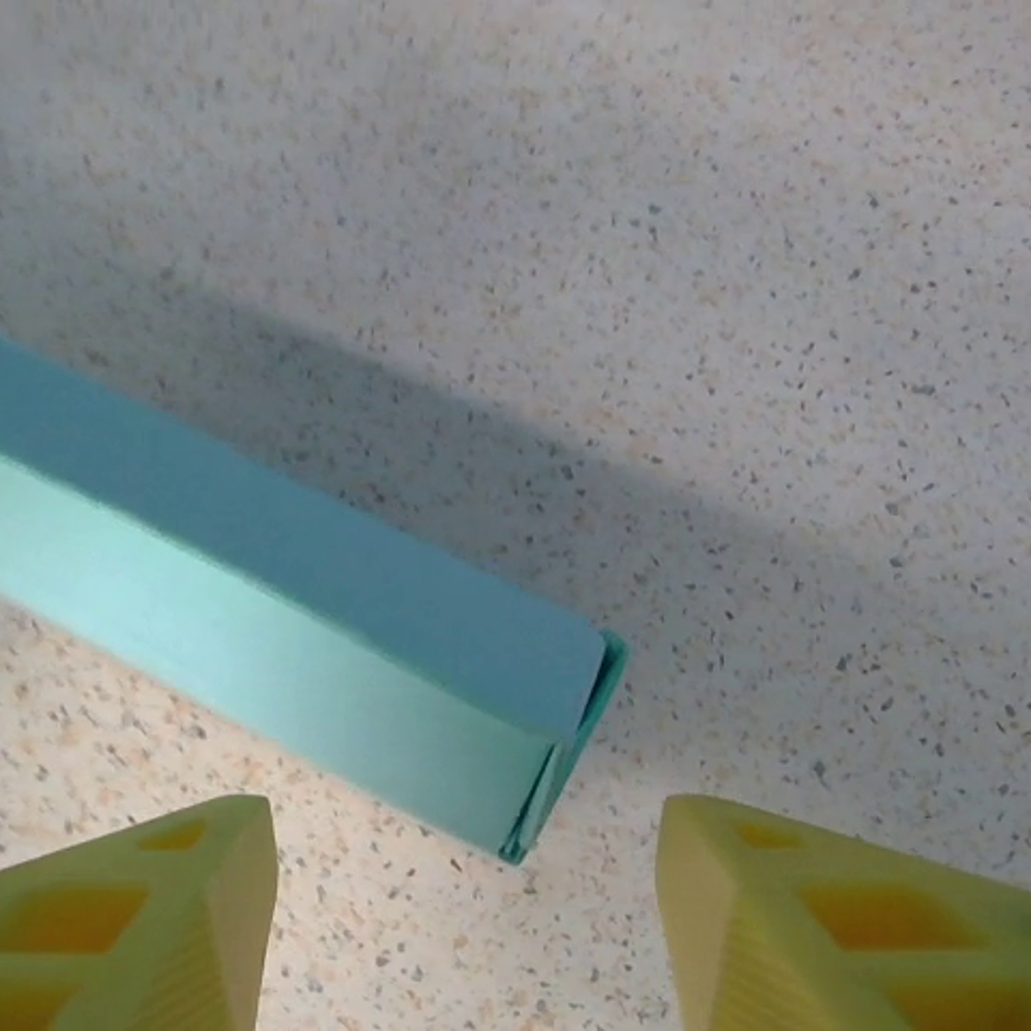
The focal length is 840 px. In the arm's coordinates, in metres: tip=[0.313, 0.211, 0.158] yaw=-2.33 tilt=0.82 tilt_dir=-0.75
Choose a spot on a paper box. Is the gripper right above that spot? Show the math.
Paper box: pixel (134, 578)
Spot straight below the gripper: (468, 838)
Gap right in the picture: about -0.058 m
Gap up in the picture: about 0.043 m
Picture right, in the arm's axes = (cos(yaw), sin(yaw)) = (cos(-2.33), sin(-2.33)) = (-0.688, -0.725)
Picture up, in the arm's axes = (-sin(yaw), cos(yaw)) = (0.725, -0.688)
Move = gap right * picture right + gap up * picture up = -0.058 * (-0.688, -0.725) + 0.043 * (0.725, -0.688) = (0.071, 0.012) m
Goal = tip + move = (0.313, 0.211) + (0.071, 0.012) = (0.384, 0.223) m
Length of the move = sqrt(0.071^2 + 0.012^2) = 0.072 m
Lined up (within 0.02 m)? 0.072 >= 0.02, so no
